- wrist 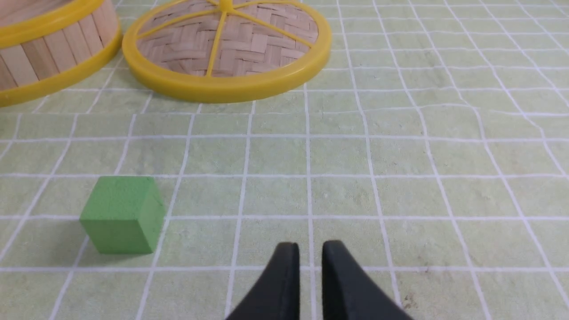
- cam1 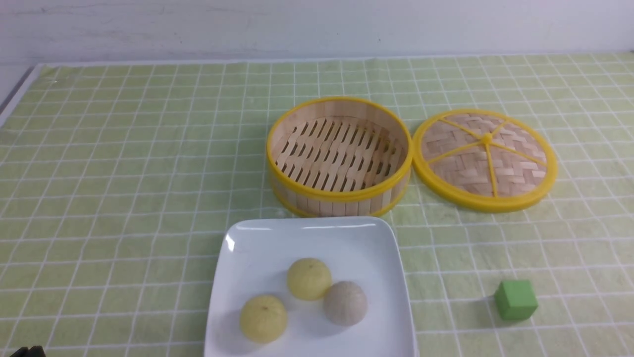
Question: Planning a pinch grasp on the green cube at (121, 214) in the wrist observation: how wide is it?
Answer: about 2.0 in

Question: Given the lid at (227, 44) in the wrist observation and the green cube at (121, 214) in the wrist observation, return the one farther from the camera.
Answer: the lid

